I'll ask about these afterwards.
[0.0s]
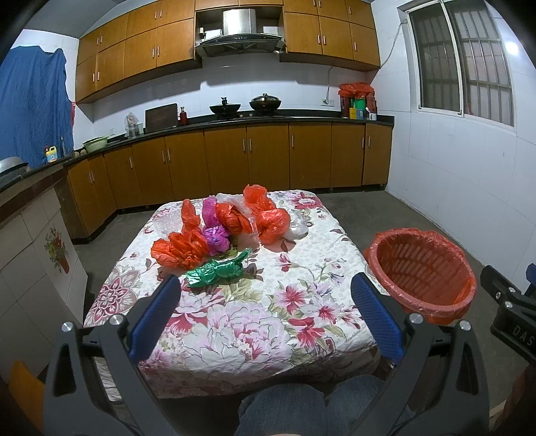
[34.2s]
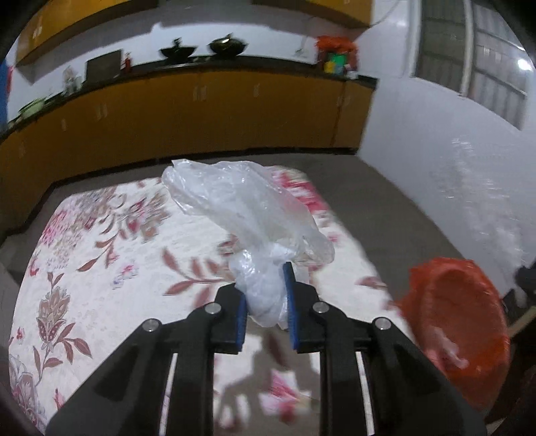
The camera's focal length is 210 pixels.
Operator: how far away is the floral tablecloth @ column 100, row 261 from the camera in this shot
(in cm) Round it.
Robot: Around 21 cm.
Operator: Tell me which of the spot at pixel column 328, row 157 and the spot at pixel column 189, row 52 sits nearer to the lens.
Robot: The spot at pixel column 189, row 52.
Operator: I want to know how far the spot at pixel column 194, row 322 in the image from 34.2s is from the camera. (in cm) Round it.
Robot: Around 7 cm.
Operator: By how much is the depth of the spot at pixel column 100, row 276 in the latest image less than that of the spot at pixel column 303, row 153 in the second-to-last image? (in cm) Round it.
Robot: 164 cm.
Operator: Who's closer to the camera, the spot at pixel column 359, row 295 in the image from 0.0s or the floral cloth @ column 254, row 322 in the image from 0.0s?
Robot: The spot at pixel column 359, row 295 in the image from 0.0s.
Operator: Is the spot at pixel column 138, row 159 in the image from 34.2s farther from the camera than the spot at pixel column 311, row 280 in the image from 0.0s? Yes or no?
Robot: Yes.
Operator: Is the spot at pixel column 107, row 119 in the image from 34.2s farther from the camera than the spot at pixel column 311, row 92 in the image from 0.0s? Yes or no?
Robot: No.
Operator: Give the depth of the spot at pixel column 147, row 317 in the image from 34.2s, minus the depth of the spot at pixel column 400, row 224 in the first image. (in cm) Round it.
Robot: -127 cm.
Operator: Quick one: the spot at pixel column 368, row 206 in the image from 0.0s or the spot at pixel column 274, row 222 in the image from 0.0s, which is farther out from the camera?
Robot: The spot at pixel column 368, row 206 in the image from 0.0s.
